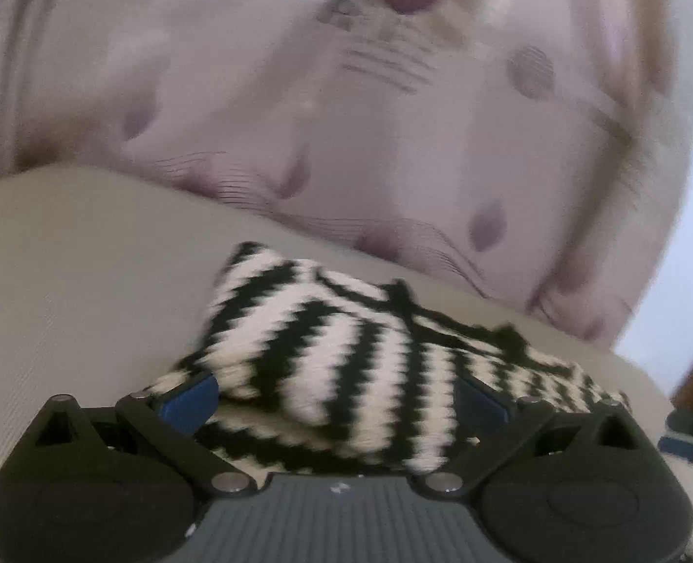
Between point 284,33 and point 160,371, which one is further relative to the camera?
point 284,33

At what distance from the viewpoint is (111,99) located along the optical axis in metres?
0.380

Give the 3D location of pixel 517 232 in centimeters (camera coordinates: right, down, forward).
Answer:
(24.2, -7.0, 47.3)

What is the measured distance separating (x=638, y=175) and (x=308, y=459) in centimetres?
52.8

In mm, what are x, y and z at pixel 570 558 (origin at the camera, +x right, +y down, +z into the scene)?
(34, 41, 34)

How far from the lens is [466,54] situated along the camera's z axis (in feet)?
1.132

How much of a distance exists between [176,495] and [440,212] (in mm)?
450

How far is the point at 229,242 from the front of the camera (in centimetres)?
32.8

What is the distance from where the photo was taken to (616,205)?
40.3 centimetres

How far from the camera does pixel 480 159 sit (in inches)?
16.68

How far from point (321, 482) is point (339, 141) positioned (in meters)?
0.388

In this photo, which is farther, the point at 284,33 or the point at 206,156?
the point at 206,156

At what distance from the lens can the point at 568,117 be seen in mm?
389

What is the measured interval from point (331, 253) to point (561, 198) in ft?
1.110

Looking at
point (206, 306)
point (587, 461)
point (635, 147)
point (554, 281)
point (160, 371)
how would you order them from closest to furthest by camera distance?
1. point (587, 461)
2. point (160, 371)
3. point (206, 306)
4. point (635, 147)
5. point (554, 281)

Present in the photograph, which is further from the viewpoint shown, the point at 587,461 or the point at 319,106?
the point at 319,106

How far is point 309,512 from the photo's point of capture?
52 millimetres

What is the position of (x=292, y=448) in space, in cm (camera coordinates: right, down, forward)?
(-2.5, 7.8, 15.7)

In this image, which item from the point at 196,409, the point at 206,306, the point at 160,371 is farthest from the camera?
the point at 206,306

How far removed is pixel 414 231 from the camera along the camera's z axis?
46.4cm

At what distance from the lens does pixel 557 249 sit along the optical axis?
47.9 cm

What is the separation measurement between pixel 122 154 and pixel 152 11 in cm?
20.9

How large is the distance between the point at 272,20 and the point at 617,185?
50.0 centimetres
